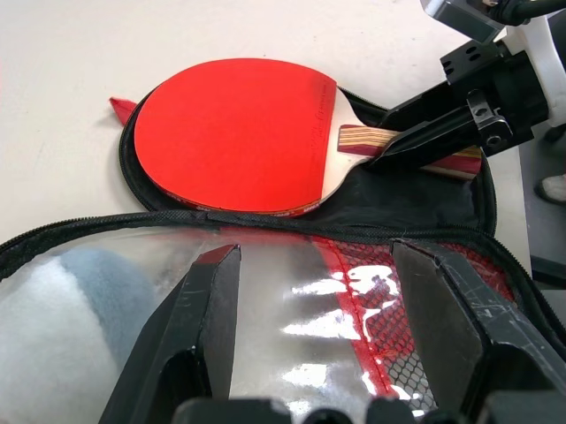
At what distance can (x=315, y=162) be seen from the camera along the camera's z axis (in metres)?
0.231

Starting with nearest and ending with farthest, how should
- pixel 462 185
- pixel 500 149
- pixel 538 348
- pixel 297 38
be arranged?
pixel 538 348
pixel 500 149
pixel 462 185
pixel 297 38

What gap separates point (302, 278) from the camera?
0.191 meters

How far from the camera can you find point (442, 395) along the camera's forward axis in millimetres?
73

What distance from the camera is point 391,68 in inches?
12.44

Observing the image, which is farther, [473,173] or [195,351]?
[473,173]

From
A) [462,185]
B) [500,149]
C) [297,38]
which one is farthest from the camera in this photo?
[297,38]

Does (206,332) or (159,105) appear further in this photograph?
(159,105)

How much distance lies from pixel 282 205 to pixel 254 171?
30mm

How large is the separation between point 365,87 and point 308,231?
164 mm

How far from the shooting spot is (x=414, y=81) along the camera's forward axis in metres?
0.308

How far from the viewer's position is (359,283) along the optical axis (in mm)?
187

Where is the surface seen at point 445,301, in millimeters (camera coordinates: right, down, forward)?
(34, 18, 72)

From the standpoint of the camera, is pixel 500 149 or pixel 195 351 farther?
pixel 500 149

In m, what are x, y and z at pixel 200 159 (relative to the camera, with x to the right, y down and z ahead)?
(-0.054, -0.035, 0.226)

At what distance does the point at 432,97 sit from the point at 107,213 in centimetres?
22.4

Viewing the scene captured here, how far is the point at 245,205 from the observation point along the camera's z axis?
210 mm

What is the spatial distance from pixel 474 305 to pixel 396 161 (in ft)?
0.554

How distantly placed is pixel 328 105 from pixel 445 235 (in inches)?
4.85

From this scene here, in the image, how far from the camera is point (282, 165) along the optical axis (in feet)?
0.750

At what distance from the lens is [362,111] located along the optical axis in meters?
0.274

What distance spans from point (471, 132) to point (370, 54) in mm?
167

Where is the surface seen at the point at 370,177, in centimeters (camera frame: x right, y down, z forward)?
(5.9, -2.5, 23.5)
